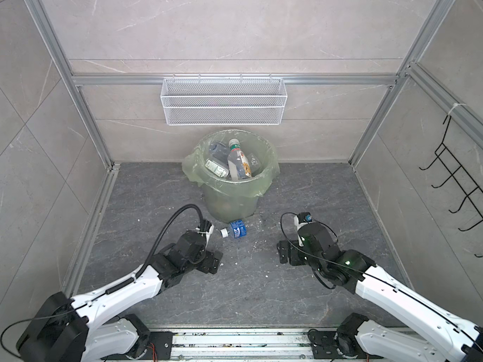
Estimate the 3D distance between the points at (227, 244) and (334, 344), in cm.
44.7
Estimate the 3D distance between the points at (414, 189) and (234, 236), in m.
0.66
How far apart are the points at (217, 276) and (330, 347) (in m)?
0.39
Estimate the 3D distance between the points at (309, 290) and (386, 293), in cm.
39.1
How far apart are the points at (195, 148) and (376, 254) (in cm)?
76.1
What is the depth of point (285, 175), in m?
1.19
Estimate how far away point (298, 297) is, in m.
0.85
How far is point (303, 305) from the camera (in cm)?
82.7
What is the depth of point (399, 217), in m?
0.99
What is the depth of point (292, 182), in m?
1.16
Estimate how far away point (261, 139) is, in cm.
91.5
